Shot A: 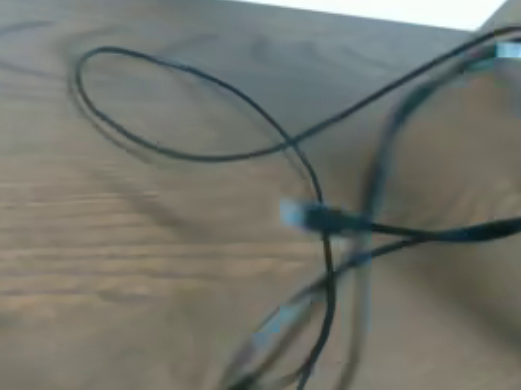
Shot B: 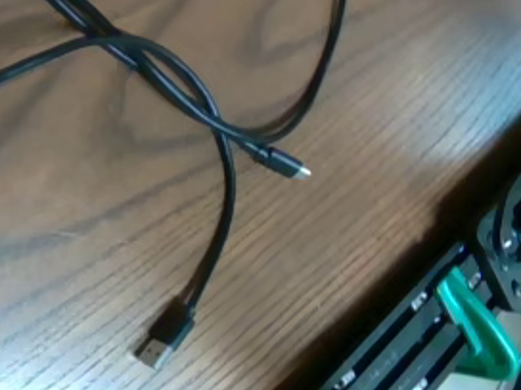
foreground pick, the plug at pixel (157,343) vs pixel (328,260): plug at pixel (157,343)
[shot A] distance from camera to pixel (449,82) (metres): 0.963
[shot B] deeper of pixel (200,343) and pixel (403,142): pixel (403,142)
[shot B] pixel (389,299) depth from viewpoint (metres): 0.384
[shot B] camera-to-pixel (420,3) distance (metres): 0.432
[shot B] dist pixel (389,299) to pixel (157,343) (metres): 0.154
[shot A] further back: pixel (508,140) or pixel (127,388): pixel (508,140)
